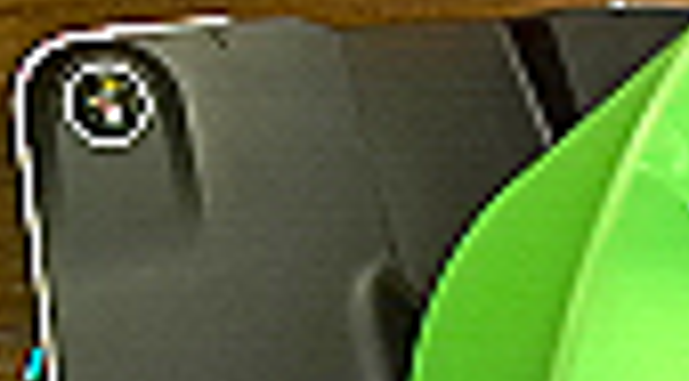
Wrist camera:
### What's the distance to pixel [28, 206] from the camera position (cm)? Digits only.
43.8

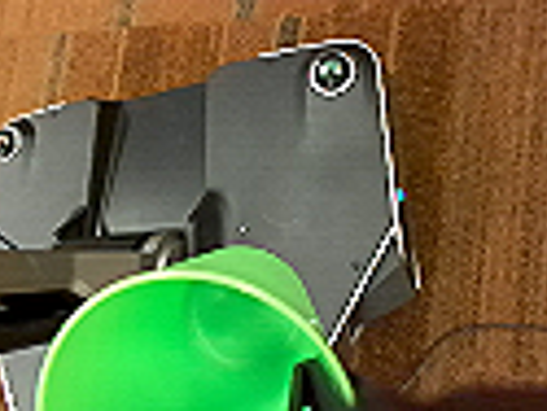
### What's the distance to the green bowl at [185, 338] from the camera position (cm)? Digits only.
18.0

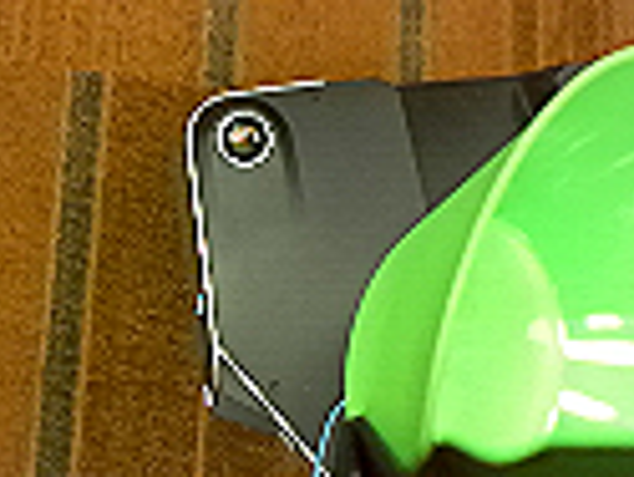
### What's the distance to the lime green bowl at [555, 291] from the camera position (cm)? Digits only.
18.2

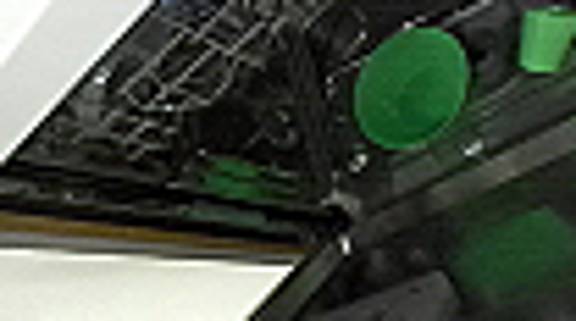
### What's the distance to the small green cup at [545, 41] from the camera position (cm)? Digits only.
61.0

